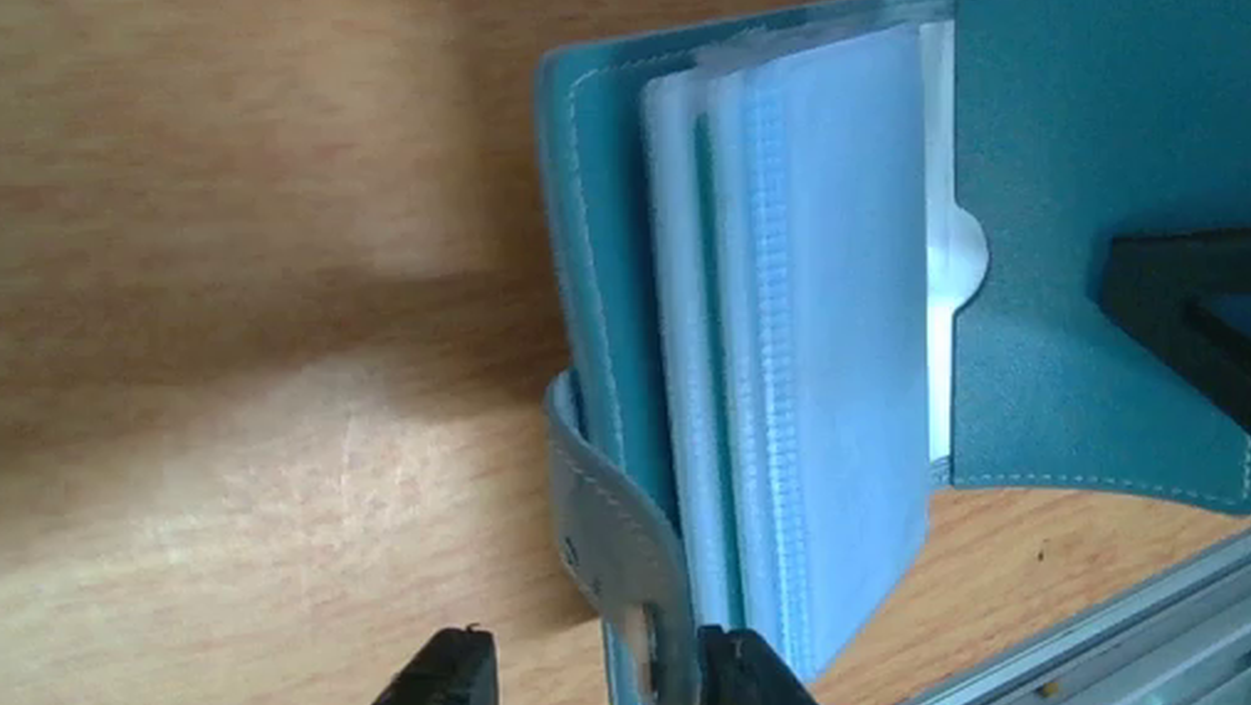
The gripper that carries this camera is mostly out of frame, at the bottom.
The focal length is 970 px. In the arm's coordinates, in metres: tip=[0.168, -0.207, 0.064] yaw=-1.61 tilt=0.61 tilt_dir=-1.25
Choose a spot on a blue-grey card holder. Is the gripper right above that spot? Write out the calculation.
Blue-grey card holder: at (1133, 97)
Where the gripper would land: (385, 486)
Offset right in the picture ≈ 0.128 m
Offset up in the picture ≈ 0.056 m
Picture right, in the arm's axes = (cos(yaw), sin(yaw)) = (cos(-1.61), sin(-1.61)) = (-0.039, -0.999)
Picture up, in the arm's axes = (-sin(yaw), cos(yaw)) = (0.999, -0.039)
Move = offset right × picture right + offset up × picture up = 0.128 × (-0.039, -0.999) + 0.056 × (0.999, -0.039) = (0.051, -0.130) m
Goal = tip + move = (0.168, -0.207) + (0.051, -0.130) = (0.219, -0.337) m
Distance to move = √(0.051² + (-0.130)²) = 0.140 m
Lined up (within 0.02 m)? 0.140 ≥ 0.02, so no
